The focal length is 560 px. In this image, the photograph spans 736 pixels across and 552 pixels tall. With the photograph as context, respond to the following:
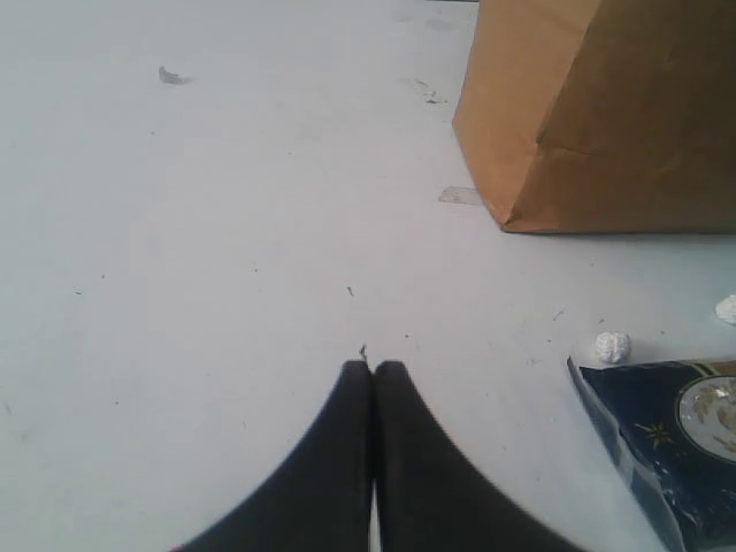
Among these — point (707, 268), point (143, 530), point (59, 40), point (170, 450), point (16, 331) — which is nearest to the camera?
point (143, 530)

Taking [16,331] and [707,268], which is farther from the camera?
[707,268]

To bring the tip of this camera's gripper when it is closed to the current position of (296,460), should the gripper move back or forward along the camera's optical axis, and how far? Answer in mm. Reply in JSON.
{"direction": "back", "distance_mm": 40}

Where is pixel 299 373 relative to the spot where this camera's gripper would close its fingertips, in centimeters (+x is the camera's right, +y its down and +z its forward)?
(-3.4, 2.8, 15.6)

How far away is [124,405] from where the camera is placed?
25.1 centimetres

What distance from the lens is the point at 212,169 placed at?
0.389 meters

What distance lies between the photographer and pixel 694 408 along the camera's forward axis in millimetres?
269

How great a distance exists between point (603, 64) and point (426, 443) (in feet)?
0.909

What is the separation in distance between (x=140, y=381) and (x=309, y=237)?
0.432ft

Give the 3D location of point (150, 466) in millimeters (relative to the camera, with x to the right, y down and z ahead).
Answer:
(-88, 88, 233)

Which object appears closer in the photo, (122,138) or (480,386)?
(480,386)

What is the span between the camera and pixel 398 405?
95mm

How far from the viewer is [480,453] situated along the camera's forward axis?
25.7 centimetres

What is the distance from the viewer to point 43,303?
28.6cm

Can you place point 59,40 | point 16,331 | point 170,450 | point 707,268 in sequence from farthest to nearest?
point 59,40 → point 707,268 → point 16,331 → point 170,450

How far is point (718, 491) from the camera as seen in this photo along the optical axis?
0.234 m

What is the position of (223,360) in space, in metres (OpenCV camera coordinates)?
(-0.069, 0.053, 0.275)

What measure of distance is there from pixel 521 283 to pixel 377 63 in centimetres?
30.3

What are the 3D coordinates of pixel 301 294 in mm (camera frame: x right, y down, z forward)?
(-36, 25, 314)

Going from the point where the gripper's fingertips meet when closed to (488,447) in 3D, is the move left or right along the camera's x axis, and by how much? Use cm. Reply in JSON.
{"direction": "right", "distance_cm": 5.4}

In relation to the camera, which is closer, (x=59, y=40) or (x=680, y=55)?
(x=680, y=55)

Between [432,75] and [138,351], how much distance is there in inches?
15.61

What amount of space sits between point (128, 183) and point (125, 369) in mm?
147

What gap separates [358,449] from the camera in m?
0.083

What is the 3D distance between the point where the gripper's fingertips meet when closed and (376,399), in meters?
0.023

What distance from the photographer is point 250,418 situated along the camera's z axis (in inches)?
10.03

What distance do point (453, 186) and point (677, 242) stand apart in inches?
6.37
